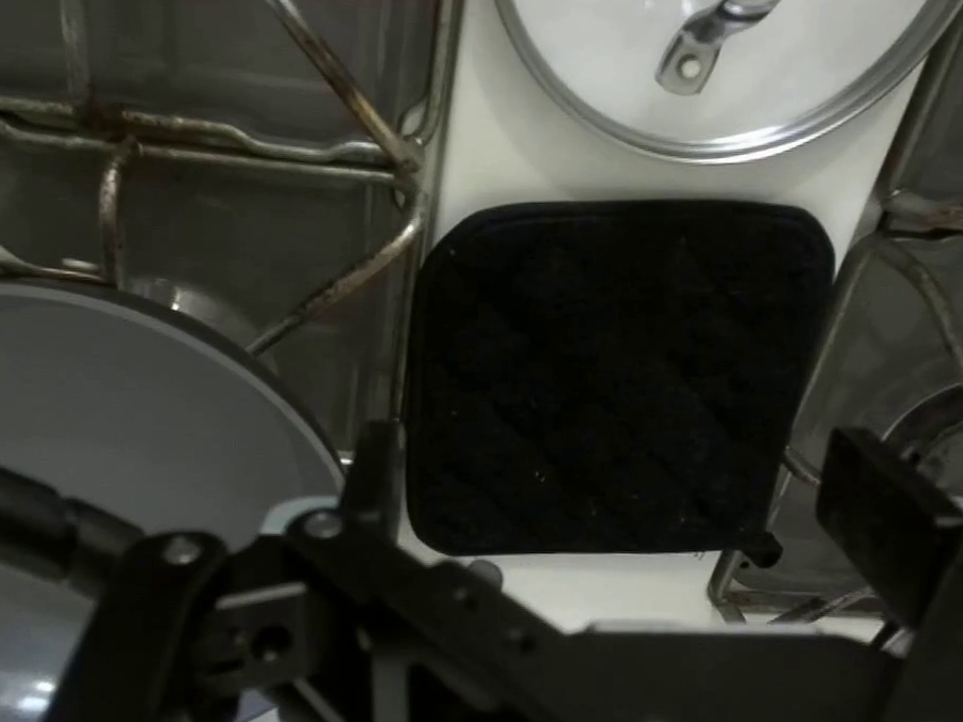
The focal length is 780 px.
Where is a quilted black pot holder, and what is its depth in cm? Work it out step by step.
Location: (619, 359)
Edges: (408, 378), (805, 378)
Span in the image = 805 - 408 = 397 px
Real span: about 16.9 cm
Distance from the camera = focal length * real span / span in the image = 780 * 16.9 / 397 = 33.2 cm
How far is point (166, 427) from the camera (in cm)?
27.5
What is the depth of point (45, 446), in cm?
28.8
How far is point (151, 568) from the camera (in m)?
0.103
